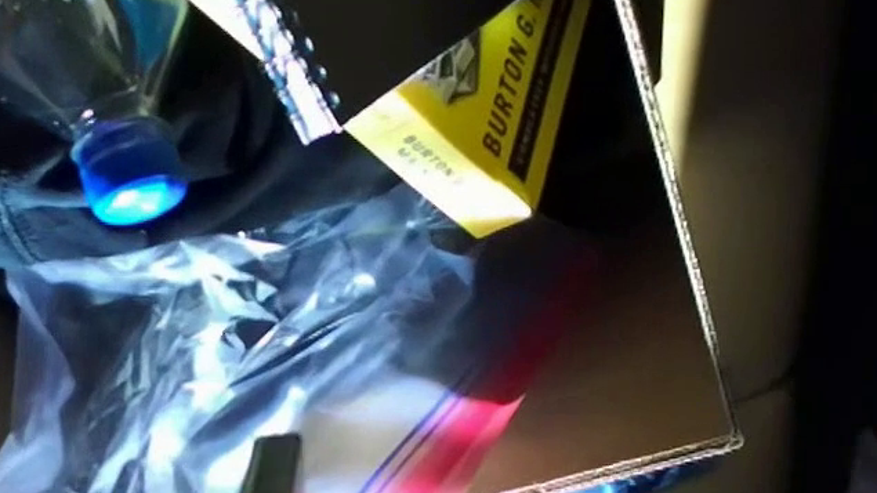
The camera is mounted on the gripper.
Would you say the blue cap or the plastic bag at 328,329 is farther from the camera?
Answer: The plastic bag.
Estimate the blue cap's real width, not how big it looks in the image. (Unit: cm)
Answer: 3.0 cm.
